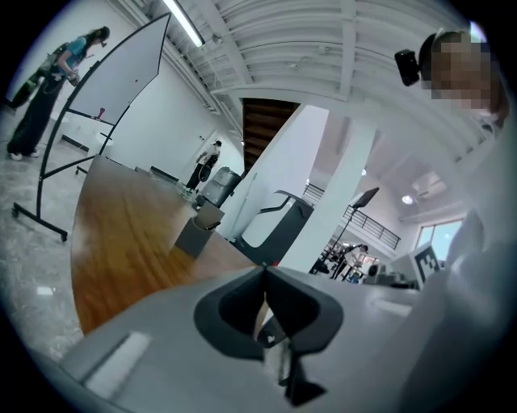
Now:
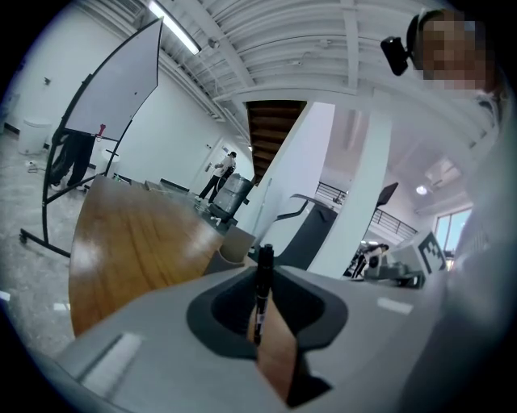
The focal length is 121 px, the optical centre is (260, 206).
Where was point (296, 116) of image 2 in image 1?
[287, 116]
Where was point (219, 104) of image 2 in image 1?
[216, 97]
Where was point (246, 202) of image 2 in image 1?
[232, 194]
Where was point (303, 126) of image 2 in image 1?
[292, 126]
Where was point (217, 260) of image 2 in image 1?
[191, 227]
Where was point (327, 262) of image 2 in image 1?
[299, 254]
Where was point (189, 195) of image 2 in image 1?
[178, 185]
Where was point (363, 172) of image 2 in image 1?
[340, 172]
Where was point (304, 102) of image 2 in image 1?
[298, 104]
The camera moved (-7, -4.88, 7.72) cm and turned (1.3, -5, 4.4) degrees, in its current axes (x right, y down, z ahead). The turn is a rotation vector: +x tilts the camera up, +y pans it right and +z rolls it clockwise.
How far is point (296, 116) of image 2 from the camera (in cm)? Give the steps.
Match in image 1: (287, 116)
Lens distortion: too large to triangulate
Depth by eye ≈ 177.7 cm
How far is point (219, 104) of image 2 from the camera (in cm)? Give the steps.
Match in image 1: (216, 97)
Lens distortion: too large to triangulate
Depth by eye ≈ 224.0 cm
